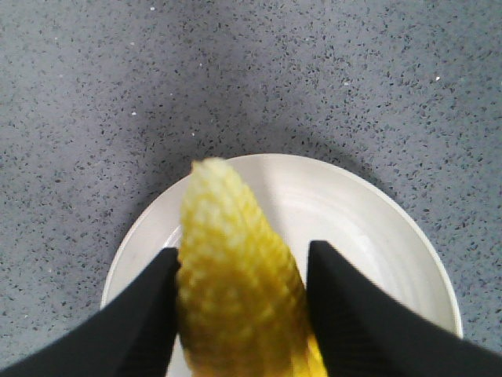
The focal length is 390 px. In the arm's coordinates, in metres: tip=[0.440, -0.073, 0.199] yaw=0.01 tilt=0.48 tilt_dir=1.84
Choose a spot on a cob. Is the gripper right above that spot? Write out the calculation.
Cob: at (235, 266)
Where the gripper would land: (242, 269)
Error right in the picture ~ 0.000 m
Error up in the picture ~ 0.005 m
Picture right, in the arm's axes = (cos(yaw), sin(yaw)) = (cos(0.01), sin(0.01)) = (1.000, 0.010)
Picture up, in the arm's axes = (-sin(yaw), cos(yaw)) = (-0.010, 1.000)
Move = error right * picture right + error up * picture up = 0.000 * (1.000, 0.010) + 0.005 * (-0.010, 1.000) = (0.000, 0.005) m
New position = tip + move = (0.440, -0.073) + (0.000, 0.005) = (0.440, -0.068) m
Length of the move = sqrt(0.000**2 + 0.005**2) = 0.005 m
Lined up (within 0.02 m)? 0.005 < 0.02, so yes
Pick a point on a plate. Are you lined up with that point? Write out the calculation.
Plate: at (353, 213)
Where the gripper would land: (242, 269)
Error right in the picture ~ 0.052 m
Error up in the picture ~ 0.015 m
Picture right, in the arm's axes = (cos(yaw), sin(yaw)) = (cos(0.01), sin(0.01)) = (1.000, 0.010)
Picture up, in the arm's axes = (-sin(yaw), cos(yaw)) = (-0.010, 1.000)
Move = error right * picture right + error up * picture up = 0.052 * (1.000, 0.010) + 0.015 * (-0.010, 1.000) = (0.052, 0.016) m
New position = tip + move = (0.440, -0.073) + (0.052, 0.016) = (0.492, -0.057) m
Length of the move = sqrt(0.052**2 + 0.016**2) = 0.054 m
Lined up (within 0.02 m)? 0.054 >= 0.02, so no
